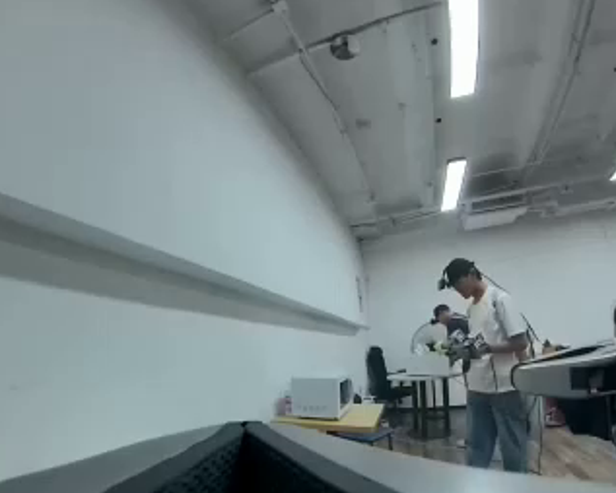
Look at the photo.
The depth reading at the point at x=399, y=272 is 213.3 inches.
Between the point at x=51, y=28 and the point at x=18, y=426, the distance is 45.9 inches.
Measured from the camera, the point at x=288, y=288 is 73.8 inches away.
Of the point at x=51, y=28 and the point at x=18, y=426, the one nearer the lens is the point at x=18, y=426.
